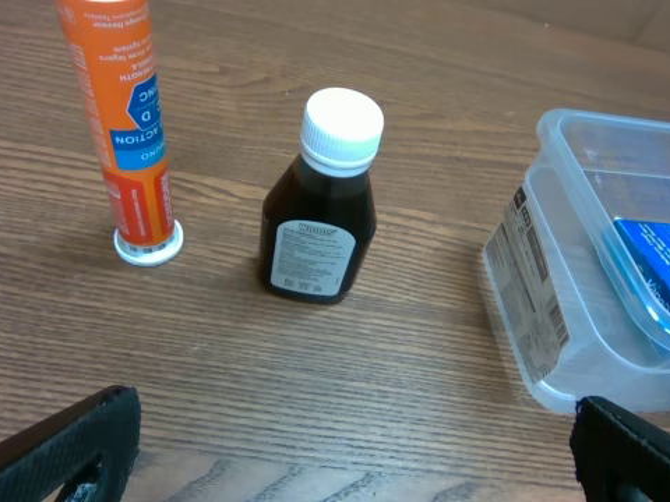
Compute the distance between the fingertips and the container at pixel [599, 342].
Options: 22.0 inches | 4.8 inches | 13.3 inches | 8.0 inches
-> 4.8 inches
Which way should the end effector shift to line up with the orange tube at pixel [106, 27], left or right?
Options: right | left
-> left
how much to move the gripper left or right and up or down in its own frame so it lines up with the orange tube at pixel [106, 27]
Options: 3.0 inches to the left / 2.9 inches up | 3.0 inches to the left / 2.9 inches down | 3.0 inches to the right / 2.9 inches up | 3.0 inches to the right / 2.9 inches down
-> 3.0 inches to the left / 2.9 inches up
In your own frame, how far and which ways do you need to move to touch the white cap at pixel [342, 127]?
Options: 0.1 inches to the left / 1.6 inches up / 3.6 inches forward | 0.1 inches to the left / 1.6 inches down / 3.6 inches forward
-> 0.1 inches to the left / 1.6 inches up / 3.6 inches forward
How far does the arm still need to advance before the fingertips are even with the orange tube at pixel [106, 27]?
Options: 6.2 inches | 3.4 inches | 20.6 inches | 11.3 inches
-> 3.4 inches
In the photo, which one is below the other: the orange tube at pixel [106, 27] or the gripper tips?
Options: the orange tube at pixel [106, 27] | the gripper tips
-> the gripper tips
